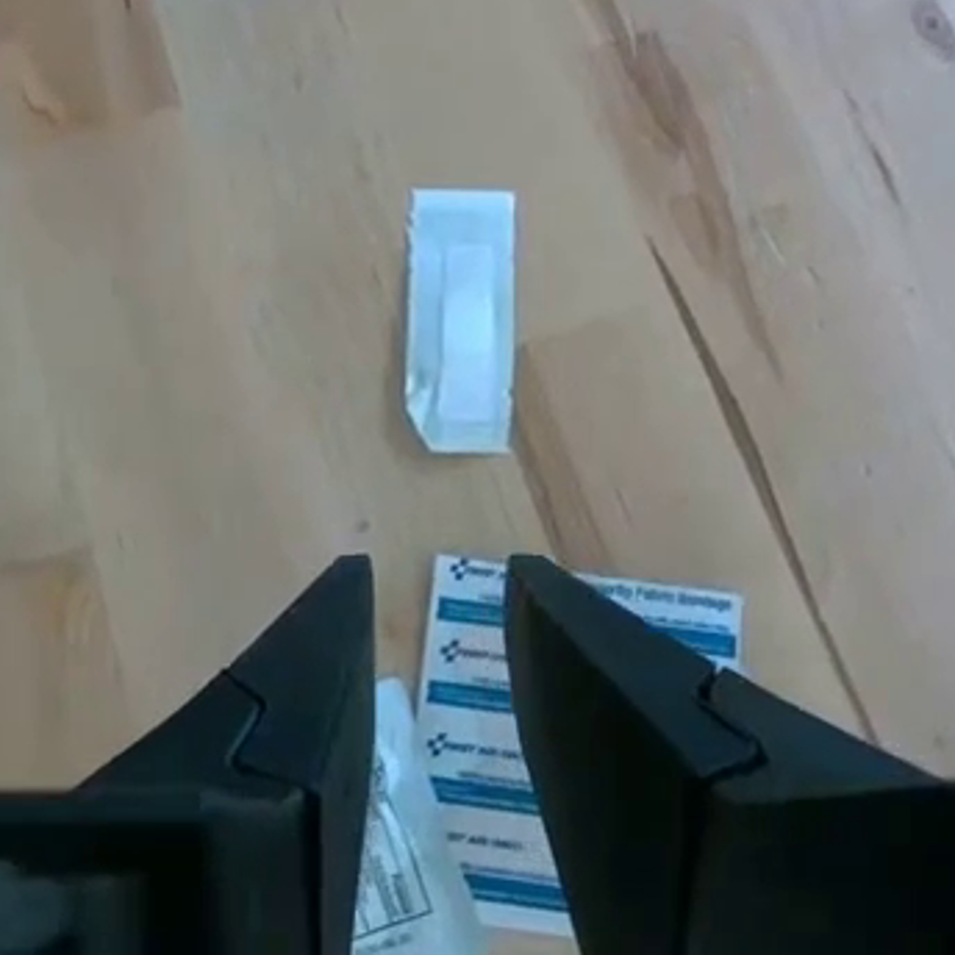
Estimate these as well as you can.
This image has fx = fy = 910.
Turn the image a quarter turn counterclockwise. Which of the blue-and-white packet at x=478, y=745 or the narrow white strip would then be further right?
The blue-and-white packet.
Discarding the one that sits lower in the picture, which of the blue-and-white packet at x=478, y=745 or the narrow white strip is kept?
The narrow white strip.
